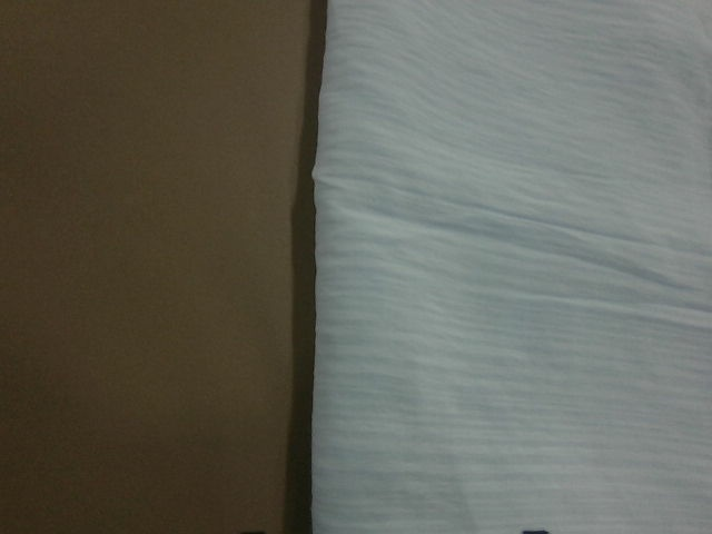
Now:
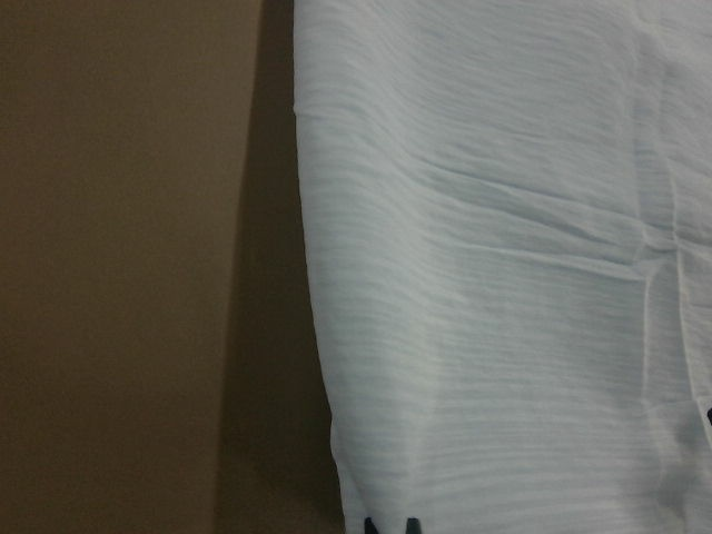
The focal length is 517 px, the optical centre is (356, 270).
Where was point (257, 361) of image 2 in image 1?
out of view
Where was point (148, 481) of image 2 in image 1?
out of view
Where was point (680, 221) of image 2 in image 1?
out of view
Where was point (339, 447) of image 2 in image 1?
out of view
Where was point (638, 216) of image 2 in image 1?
out of view
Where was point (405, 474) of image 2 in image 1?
out of view
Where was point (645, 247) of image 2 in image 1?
out of view
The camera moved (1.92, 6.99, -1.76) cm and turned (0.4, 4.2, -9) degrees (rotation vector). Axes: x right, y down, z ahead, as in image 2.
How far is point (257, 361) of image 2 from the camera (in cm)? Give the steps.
Match in image 1: out of view, so can't triangulate
Depth by eye: about 18.3 cm
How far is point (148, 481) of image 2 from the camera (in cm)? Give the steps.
Match in image 1: out of view, so can't triangulate
Depth by eye: about 16.5 cm
